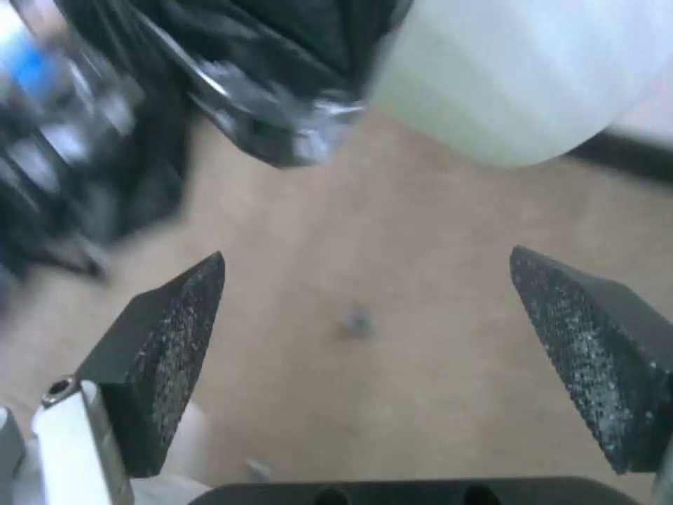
**Question:** From where this photo was taken, how far away is point x=521, y=233, in inches? Number only.
**Answer:** 20.6

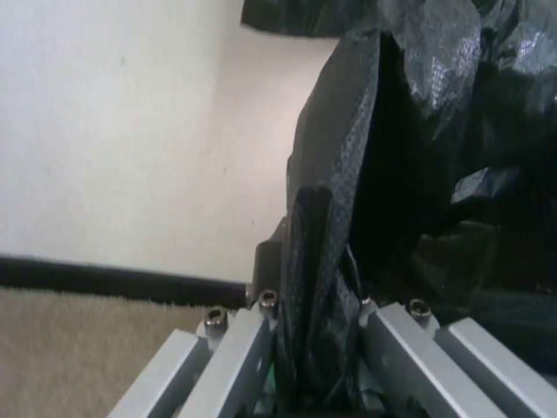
**Question:** From where this photo was taken, how far away is point x=176, y=154, in inches? Number only.
**Answer:** 15.8

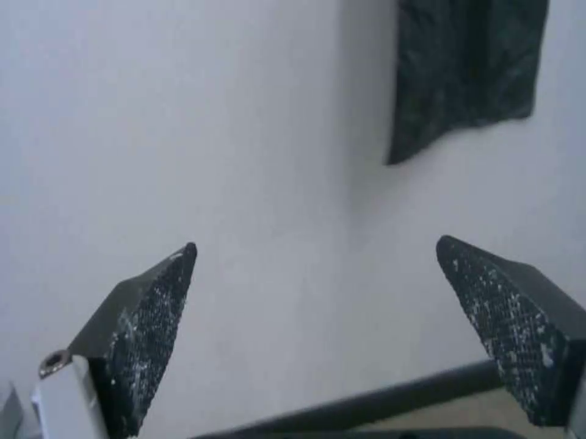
**Question:** From where this photo was taken, how far away is point x=6, y=53, in inches? Number only.
**Answer:** 12.1

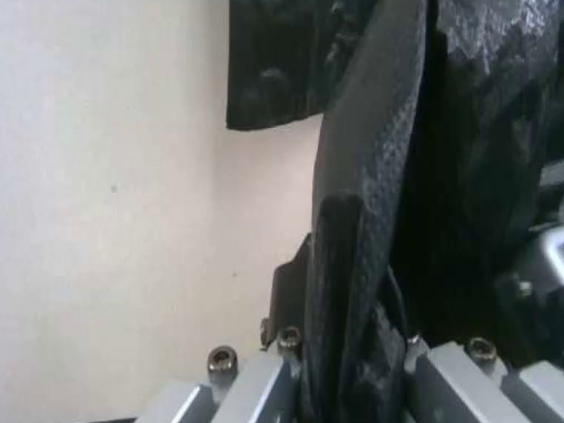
**Question:** From where this photo was taken, how far away is point x=254, y=260, in inches? Number only.
**Answer:** 18.7

